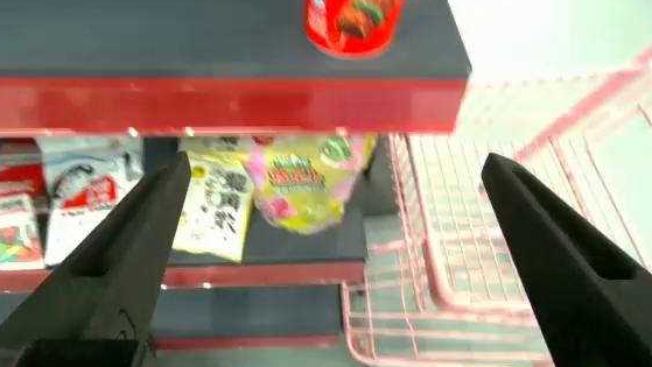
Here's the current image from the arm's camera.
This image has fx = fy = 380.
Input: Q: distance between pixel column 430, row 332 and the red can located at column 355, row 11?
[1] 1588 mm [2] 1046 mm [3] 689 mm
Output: 2
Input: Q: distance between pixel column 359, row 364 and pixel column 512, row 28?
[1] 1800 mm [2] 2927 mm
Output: 1
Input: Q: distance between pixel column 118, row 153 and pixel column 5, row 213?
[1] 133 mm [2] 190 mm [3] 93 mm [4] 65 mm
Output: 2
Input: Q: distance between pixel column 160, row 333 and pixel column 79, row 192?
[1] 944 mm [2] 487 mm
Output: 2
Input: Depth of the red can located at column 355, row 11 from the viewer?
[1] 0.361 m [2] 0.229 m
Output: 2
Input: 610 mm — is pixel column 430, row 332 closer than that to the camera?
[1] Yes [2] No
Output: 2
